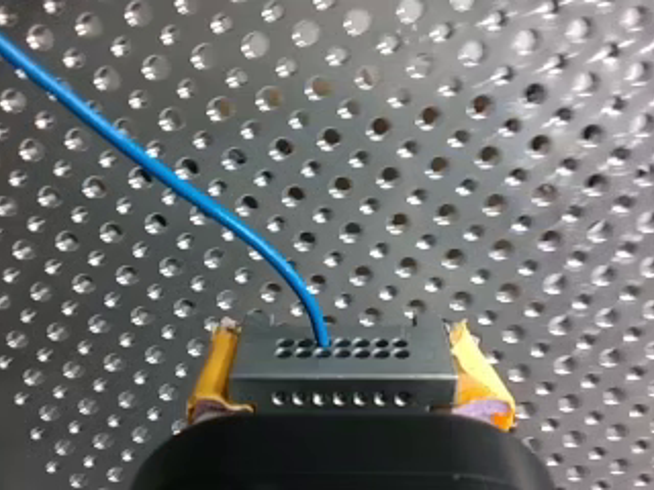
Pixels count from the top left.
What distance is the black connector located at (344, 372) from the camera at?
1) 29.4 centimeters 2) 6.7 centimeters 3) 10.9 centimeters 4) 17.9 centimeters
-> 3
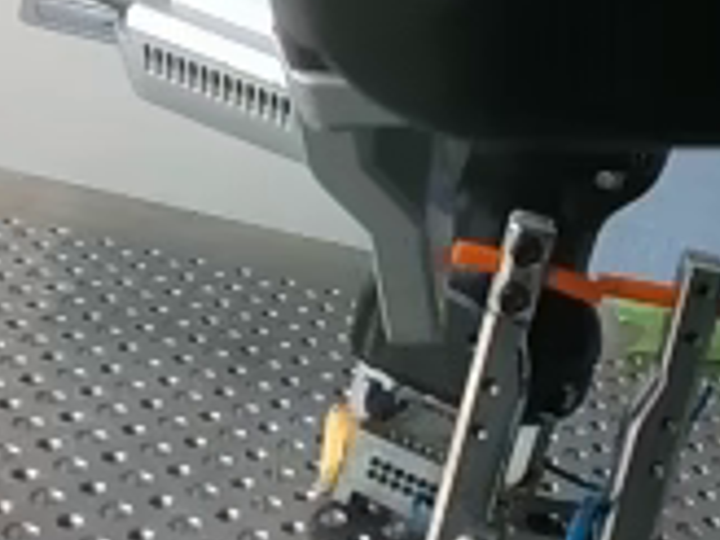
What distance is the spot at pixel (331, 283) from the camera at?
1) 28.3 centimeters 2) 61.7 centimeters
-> 2
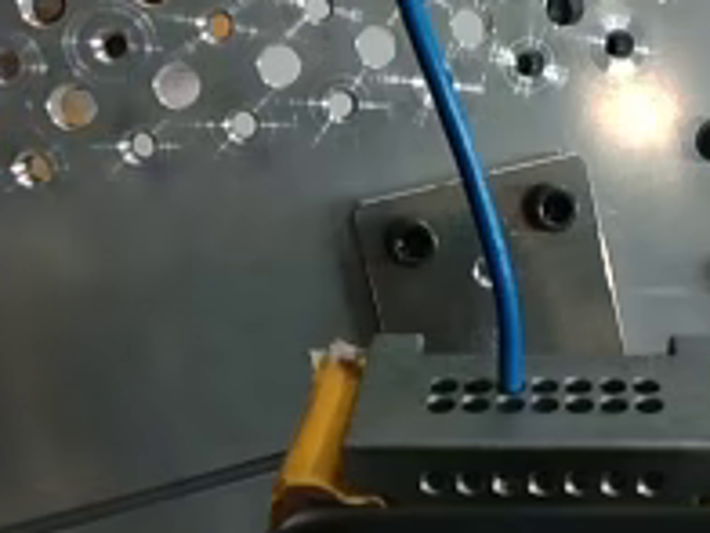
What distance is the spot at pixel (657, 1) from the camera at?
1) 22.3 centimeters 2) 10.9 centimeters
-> 1
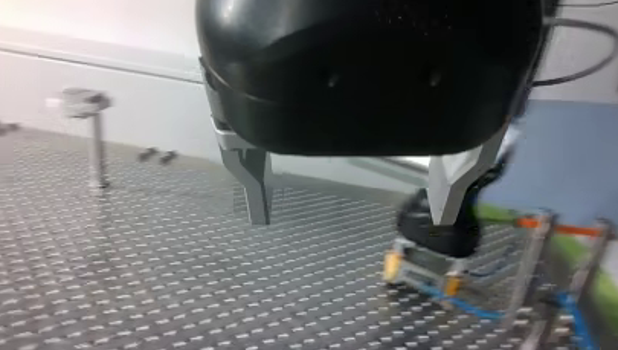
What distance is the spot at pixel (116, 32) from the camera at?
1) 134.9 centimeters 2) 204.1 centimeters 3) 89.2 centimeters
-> 1
